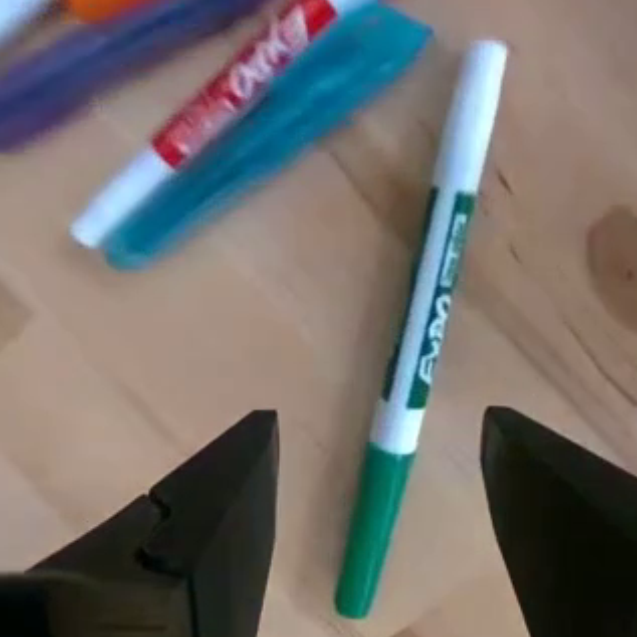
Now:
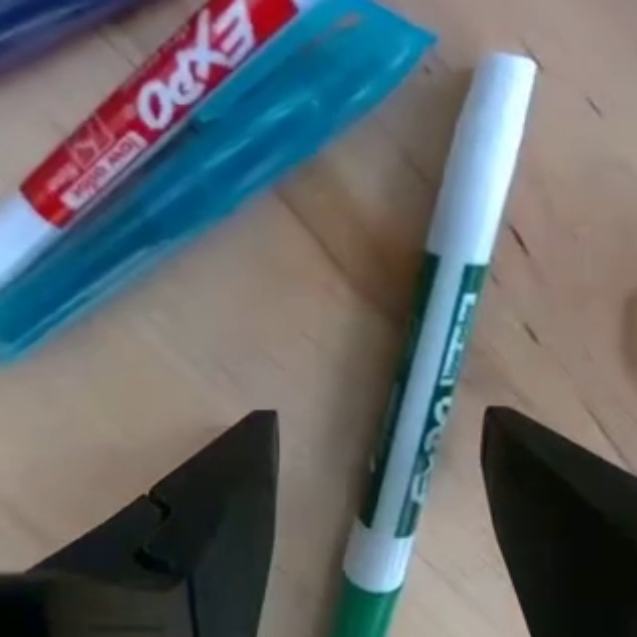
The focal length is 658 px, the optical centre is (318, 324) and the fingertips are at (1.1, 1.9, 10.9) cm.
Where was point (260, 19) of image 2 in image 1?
[311, 21]
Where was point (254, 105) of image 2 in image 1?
[306, 81]
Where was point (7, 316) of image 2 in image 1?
[136, 234]
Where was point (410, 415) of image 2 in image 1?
[418, 312]
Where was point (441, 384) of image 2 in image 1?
[440, 285]
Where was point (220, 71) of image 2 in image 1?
[284, 57]
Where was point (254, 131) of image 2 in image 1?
[306, 100]
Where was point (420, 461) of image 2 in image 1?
[426, 346]
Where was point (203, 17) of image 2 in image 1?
[275, 21]
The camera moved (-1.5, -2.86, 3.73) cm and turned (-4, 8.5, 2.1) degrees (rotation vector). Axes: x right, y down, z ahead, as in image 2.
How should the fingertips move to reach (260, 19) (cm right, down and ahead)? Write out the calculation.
In image 1: (311, 21)
Lens distortion: small
Without the rotation = (311, 21) rotated by (4, -8.5, -2.1) degrees = (198, -39)
Shift in x = 198 - 260 = -62 px
Pixels from centre = 198 - 318 = -120 px
Depth = (focal length · move right - pixels from centre · move ahead) / shift = (658 · (-1.5) - (-120) · 3.73) / (-62) = (-987 - (-447.6)) / (-62) = -539.4 / (-62) = 8.7 cm
Right of the camera = (x - centre x) · depth / focal length = (260 - 318) · 8.7 / 658 = -0.8 cm
Down from the camera = (y - centre y) · depth / focal length = (19 - 324) · 8.7 / 658 = -4.0 cm
Offset = (right, down, depth) - fingertips = (-0.8, -4.0, 8.7) - (1.1, 1.9, 10.9) = (-1.9, -5.9, -2.2) cm
Would closing now pinch that exact spot? no
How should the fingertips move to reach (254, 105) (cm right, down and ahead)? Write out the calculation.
In image 1: (306, 81)
Lens distortion: small
Without the rotation = (306, 81) rotated by (4, -8.5, -2.1) degrees = (195, 26)
Shift in y = 26 - 105 = -79 px
Pixels from centre = 26 - 324 = -298 px
Depth = (focal length · move down - pixels from centre · move ahead) / shift = (658 · (-2.86) - (-298) · 3.73) / (-79) = (-1881.88 - (-1111.54)) / (-79) = -770.34 / (-79) = 9.8 cm
Right of the camera = (x - centre x) · depth / focal length = (254 - 318) · 9.8 / 658 = -1.0 cm
Down from the camera = (y - centre y) · depth / focal length = (105 - 324) · 9.8 / 658 = -3.3 cm
Offset = (right, down, depth) - fingertips = (-1.0, -3.3, 9.8) - (1.1, 1.9, 10.9) = (-2.1, -5.2, -1.1) cm
Would closing now pinch that exact spot? no
